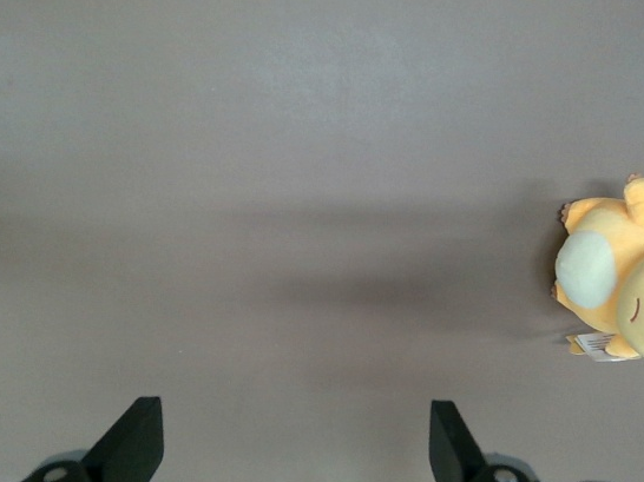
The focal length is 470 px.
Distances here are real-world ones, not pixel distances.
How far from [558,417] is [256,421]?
0.409 metres

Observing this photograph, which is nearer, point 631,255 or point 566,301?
point 631,255

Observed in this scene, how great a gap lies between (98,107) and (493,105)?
44.9 centimetres

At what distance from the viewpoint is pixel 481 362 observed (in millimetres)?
611

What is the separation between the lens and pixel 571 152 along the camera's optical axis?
1.732 ft

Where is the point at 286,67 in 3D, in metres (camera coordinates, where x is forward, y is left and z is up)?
(0.523, 0.040, 0.194)

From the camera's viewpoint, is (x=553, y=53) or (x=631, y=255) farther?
(x=553, y=53)

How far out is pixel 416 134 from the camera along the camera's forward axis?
1.754 ft

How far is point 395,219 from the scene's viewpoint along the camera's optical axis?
0.566m

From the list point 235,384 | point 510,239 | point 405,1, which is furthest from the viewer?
point 235,384

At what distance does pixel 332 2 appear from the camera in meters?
0.504

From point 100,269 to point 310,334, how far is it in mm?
278

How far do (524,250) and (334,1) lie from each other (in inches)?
14.24

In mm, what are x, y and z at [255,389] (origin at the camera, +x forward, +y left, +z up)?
(639, 90, -202)

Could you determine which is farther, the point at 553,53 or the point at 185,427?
the point at 185,427

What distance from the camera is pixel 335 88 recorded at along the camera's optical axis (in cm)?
52.7

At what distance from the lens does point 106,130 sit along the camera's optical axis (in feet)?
1.812

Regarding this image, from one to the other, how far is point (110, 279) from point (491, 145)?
1.625 feet

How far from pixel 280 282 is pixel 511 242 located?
0.951ft

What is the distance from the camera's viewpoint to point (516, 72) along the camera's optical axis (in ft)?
1.674

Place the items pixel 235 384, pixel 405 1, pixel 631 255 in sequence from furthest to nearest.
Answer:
1. pixel 235 384
2. pixel 405 1
3. pixel 631 255

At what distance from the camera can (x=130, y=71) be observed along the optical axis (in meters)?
0.534

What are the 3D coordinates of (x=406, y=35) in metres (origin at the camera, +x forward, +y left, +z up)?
(0.508, -0.092, 0.223)
